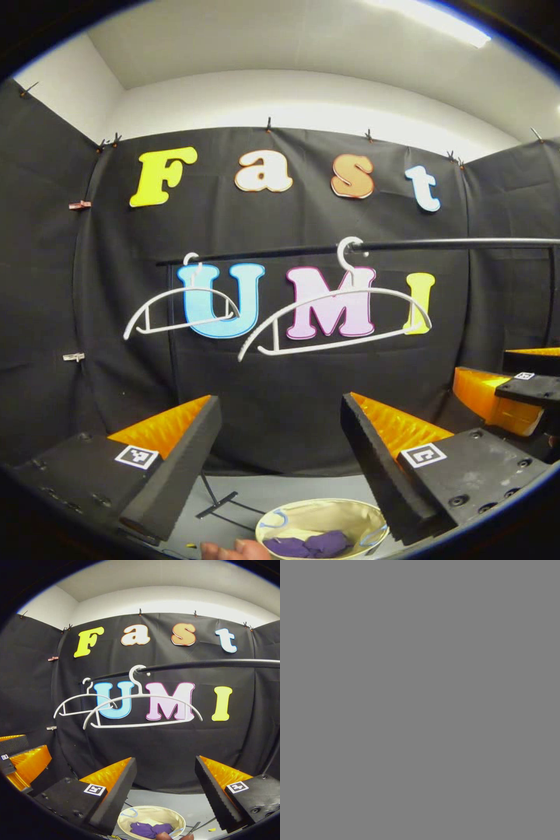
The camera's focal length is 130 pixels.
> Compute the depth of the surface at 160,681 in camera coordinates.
roughly 83.5 cm
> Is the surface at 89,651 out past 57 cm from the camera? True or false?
true
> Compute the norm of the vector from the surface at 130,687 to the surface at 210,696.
roughly 57.1 cm
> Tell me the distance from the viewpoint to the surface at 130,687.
roughly 86.8 cm
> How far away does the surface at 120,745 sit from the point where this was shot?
roughly 92.5 cm
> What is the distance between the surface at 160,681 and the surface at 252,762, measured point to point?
roughly 114.9 cm
